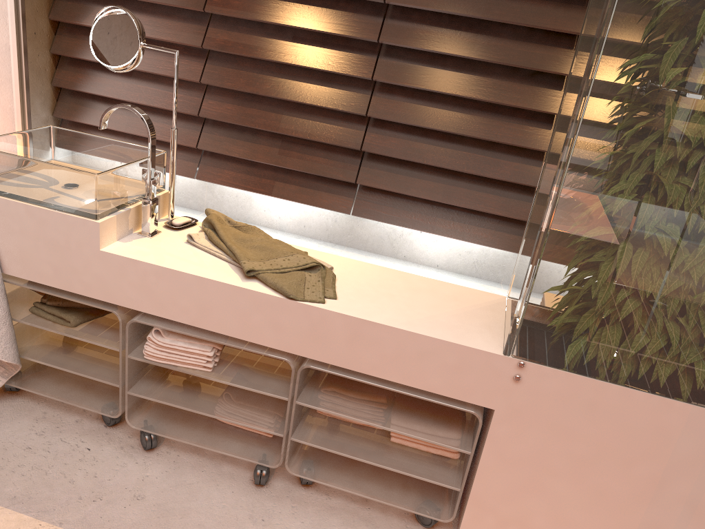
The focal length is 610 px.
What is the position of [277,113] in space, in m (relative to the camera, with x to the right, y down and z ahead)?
(-0.42, -0.86, 3.46)

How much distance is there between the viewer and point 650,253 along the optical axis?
4.14 ft

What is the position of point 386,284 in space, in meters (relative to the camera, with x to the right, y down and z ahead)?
(0.09, 0.05, 1.70)

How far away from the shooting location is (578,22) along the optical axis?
289 cm

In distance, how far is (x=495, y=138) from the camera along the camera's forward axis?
124 inches

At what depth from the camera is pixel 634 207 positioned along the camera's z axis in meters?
1.24

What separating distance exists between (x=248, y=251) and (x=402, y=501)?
0.81 metres

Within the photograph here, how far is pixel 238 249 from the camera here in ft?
5.48

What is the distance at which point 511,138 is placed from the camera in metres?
3.14

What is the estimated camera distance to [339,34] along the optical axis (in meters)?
3.18

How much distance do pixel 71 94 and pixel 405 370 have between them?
10.6ft

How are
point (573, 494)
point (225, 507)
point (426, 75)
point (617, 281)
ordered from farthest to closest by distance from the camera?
1. point (426, 75)
2. point (225, 507)
3. point (573, 494)
4. point (617, 281)

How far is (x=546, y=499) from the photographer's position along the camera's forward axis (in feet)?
5.04

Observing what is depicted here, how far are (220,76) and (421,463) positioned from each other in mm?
2563

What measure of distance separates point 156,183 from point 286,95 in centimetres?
181

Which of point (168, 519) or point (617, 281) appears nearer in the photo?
point (617, 281)

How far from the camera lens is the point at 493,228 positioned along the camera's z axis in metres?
3.37

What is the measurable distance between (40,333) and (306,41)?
2092 millimetres

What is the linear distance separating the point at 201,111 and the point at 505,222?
6.05ft

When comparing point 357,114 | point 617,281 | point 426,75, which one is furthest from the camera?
point 357,114

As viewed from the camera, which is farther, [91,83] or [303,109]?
[91,83]

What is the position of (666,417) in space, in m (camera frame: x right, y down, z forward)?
(0.71, 0.34, 1.38)

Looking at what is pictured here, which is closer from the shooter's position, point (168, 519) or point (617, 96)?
point (617, 96)
